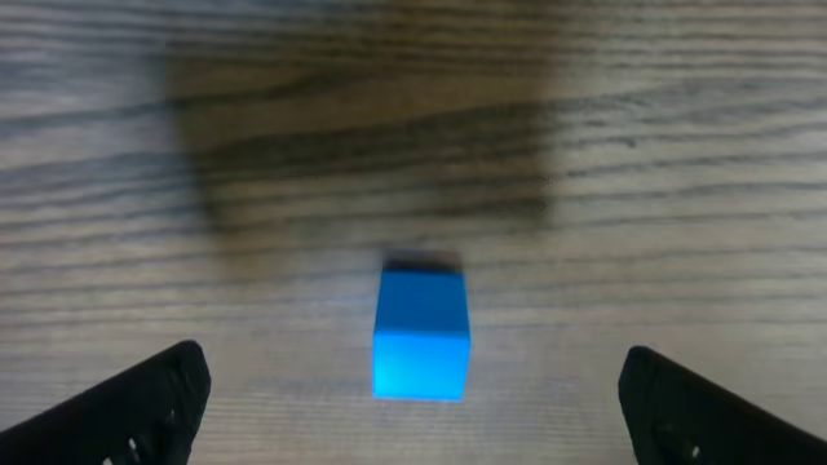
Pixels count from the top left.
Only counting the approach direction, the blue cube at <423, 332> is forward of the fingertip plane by 1.2 cm.
